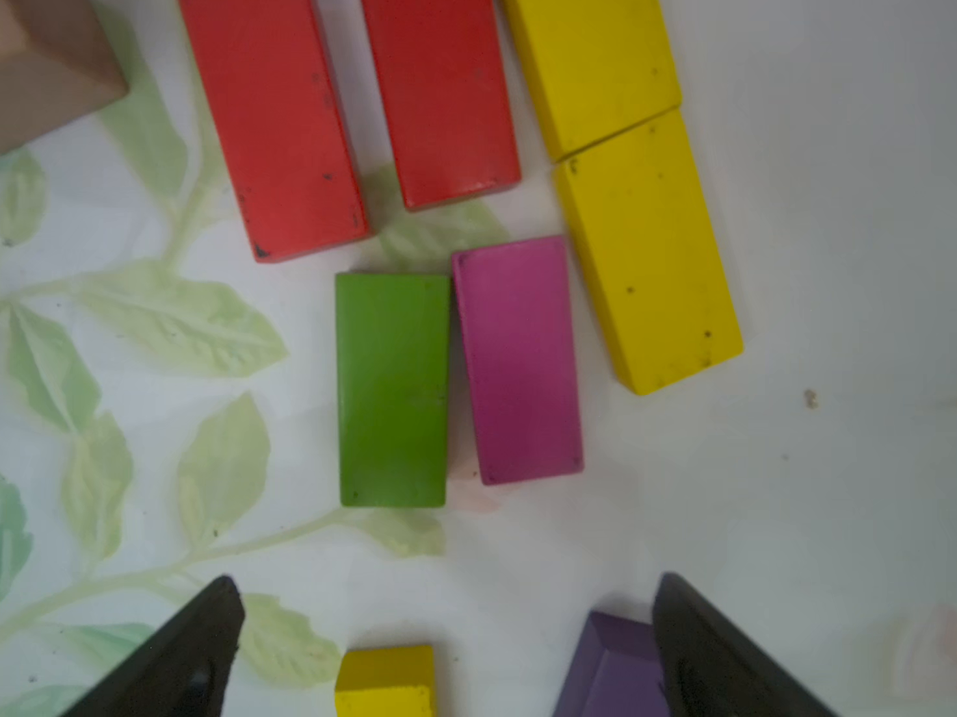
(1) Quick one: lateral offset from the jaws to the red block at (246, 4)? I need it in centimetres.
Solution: The left/right gap between the gripper fingers and the red block at (246, 4) measures 4.6 cm to the left.
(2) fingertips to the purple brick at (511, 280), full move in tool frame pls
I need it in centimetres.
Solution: The hand-frame displacement from the fingertips to the purple brick at (511, 280) is 1.5 cm to the right, 5.3 cm up and 4.2 cm forward.
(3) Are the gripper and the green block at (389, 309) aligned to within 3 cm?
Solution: No
